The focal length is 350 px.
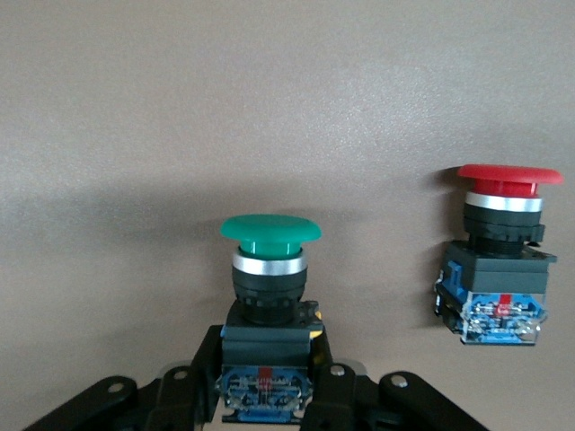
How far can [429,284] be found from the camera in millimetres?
173

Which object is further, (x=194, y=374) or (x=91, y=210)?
(x=91, y=210)

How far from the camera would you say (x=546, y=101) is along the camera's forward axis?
163mm

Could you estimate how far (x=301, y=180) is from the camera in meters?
0.16

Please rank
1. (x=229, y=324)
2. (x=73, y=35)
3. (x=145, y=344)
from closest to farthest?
1. (x=229, y=324)
2. (x=73, y=35)
3. (x=145, y=344)

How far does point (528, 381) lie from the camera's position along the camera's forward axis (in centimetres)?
18.6

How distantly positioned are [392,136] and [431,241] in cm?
5.4

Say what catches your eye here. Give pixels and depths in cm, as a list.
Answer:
- red-capped button (499, 260): 14.3 cm

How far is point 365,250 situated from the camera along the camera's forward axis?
170 mm

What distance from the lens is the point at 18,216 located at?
0.16m

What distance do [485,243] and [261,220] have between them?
0.10m

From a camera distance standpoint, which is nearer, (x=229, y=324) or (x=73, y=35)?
(x=229, y=324)

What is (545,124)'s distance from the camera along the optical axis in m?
0.16

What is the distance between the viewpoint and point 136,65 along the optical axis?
6.07 inches

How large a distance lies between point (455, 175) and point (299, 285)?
0.10m

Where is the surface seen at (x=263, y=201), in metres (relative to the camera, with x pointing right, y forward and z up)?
(-0.012, 0.165, 0.007)

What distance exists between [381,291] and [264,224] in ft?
0.26

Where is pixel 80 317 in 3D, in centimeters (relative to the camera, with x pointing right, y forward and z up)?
(-10.4, 17.1, -5.0)
